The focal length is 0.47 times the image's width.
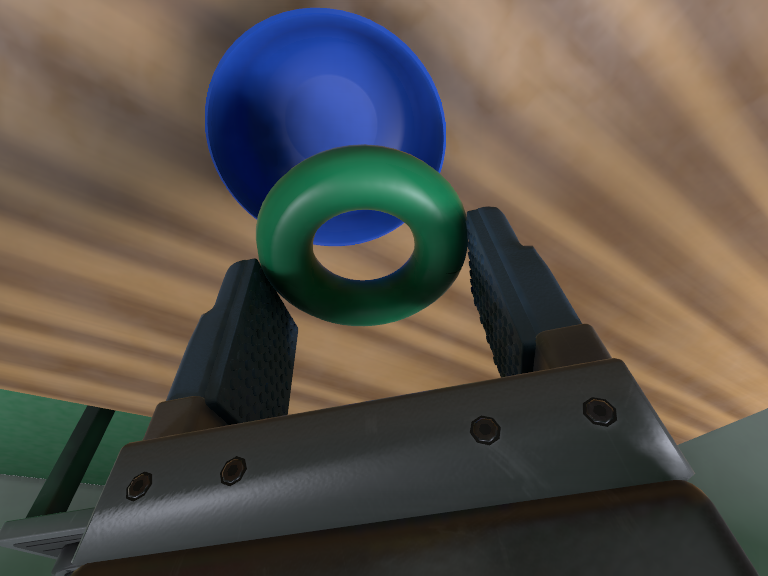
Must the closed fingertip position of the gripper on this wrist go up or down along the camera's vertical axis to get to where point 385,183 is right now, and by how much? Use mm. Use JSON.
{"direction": "up", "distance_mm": 24}

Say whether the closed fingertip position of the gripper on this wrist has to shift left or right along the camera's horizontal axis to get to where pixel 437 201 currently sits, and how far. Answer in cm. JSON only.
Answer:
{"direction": "right", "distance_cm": 1.9}

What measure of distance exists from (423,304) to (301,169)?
0.062 m

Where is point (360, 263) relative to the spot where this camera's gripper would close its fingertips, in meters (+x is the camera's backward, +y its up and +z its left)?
(-0.121, 0.013, 0.012)

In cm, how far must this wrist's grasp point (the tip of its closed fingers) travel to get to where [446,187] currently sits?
4.1

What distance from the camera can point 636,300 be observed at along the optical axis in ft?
0.981

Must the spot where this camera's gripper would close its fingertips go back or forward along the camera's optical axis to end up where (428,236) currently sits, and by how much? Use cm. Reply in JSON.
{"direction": "back", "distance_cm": 1.8}

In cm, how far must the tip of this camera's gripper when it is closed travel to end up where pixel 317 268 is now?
1.9

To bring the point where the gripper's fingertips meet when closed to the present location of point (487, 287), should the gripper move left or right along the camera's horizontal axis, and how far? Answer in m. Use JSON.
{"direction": "right", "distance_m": 0.033}

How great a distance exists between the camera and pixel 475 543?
49mm

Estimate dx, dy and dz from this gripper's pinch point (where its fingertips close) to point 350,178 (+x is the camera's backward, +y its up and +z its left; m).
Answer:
(0.033, 0.025, 0.005)

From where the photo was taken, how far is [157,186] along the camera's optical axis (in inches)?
8.04

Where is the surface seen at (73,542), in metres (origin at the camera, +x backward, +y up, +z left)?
(-0.403, -0.276, 0.336)

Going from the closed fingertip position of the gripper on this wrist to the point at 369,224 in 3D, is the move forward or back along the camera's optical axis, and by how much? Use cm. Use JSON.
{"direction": "forward", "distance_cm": 6.3}

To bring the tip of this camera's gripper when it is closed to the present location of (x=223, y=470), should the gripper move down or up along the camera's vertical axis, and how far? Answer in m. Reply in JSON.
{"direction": "down", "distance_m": 0.036}

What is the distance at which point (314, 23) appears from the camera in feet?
0.448

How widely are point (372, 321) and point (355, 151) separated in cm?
6.2

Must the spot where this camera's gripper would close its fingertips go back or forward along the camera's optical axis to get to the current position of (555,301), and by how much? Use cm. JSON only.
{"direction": "back", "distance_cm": 4.9}

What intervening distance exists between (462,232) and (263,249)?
6.1 cm

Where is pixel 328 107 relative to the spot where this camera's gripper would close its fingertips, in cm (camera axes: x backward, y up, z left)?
(-4.4, 8.1, 2.2)
